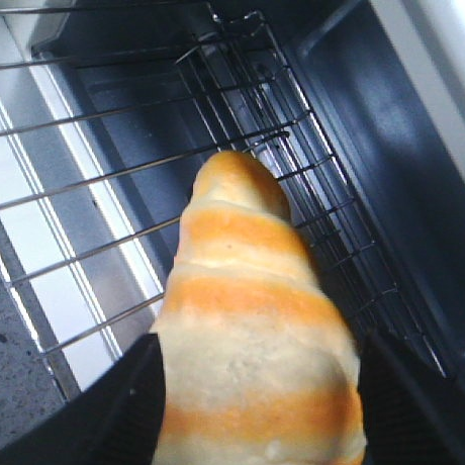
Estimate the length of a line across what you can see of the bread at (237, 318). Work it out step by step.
Real size: about 5.9 cm
Endpoints: (157, 320), (342, 317)
Apparent size = sqrt((342 - 157)^2 + (320 - 317)^2) = 185 px
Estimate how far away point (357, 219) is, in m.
0.326
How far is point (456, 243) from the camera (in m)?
0.295
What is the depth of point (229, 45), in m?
0.284
